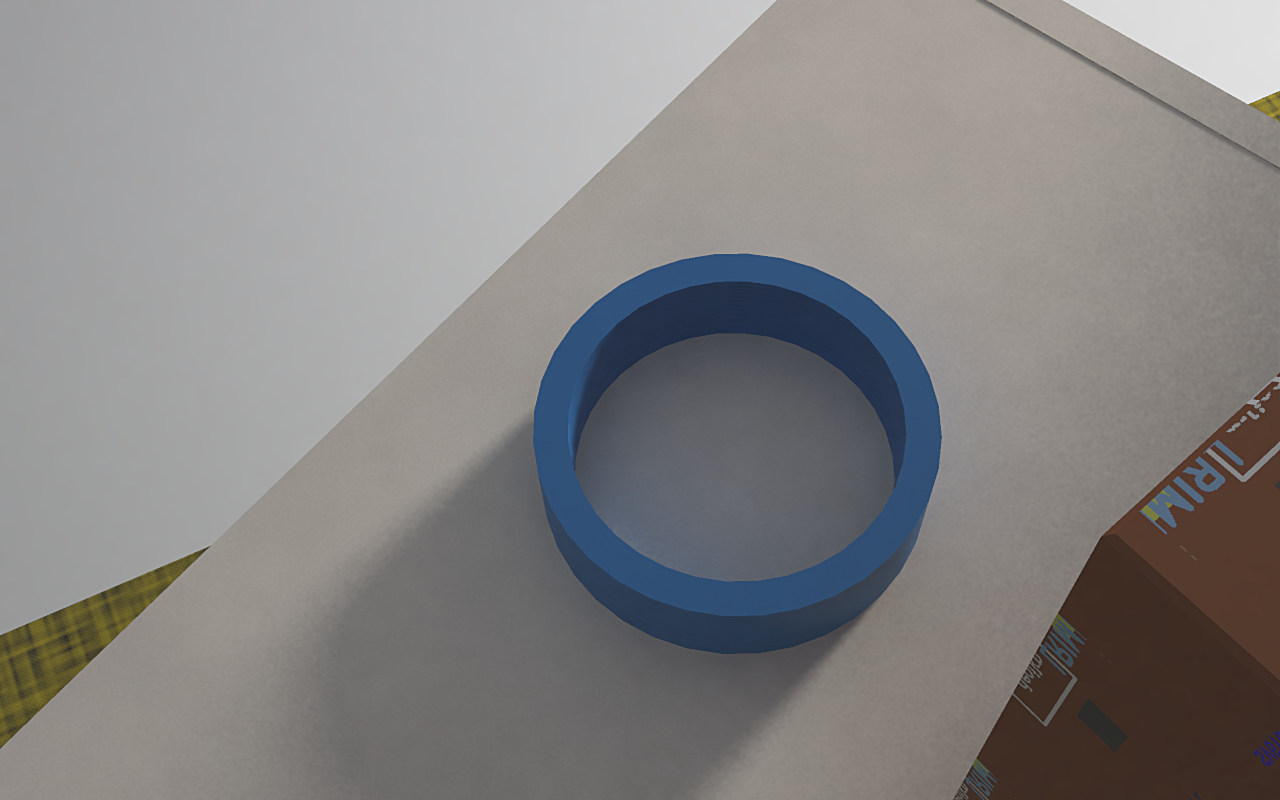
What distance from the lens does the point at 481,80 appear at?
5.811ft

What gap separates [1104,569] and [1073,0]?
69.68 inches

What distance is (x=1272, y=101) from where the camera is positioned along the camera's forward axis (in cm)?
83.6

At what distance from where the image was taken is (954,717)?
1.147 ft

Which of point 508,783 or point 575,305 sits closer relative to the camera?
point 508,783

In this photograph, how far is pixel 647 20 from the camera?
71.07 inches

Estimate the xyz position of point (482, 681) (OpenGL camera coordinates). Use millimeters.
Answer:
(-35, -63, -357)

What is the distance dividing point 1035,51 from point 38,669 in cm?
51.0

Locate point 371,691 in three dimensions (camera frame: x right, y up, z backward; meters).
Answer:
(-0.060, -0.065, -0.356)

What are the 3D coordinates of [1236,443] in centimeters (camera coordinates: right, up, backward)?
(5.7, -0.4, -15.2)

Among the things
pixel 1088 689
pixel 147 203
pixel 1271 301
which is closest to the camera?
pixel 1088 689

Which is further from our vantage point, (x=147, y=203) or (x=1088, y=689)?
(x=147, y=203)

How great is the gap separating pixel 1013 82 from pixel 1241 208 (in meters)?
0.069

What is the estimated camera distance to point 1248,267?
1.320 feet

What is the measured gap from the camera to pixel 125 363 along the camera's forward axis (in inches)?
63.45

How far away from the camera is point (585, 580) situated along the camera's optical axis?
1.186 ft

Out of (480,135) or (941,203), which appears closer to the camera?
(941,203)

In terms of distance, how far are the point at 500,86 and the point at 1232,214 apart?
4.667 ft

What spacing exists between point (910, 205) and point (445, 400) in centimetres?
13.1

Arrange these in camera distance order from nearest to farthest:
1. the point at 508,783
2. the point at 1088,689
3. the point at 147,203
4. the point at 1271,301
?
the point at 1088,689, the point at 508,783, the point at 1271,301, the point at 147,203

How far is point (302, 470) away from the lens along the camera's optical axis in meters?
0.383

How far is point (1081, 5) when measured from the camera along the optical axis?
1797mm
